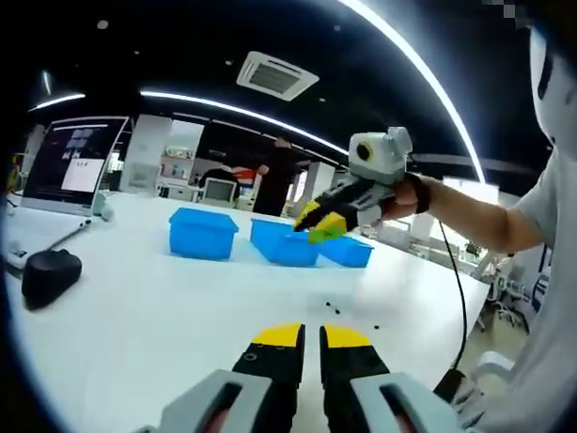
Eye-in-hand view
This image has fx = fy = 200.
> Measure the white table at 160,311 to pixel 427,102, straight line. Write 'none' for anything that's not in the picture.
3.08 m.
> If I drew a straight line from pixel 220,99 to pixel 454,355, how long would it be?
4.20 m.
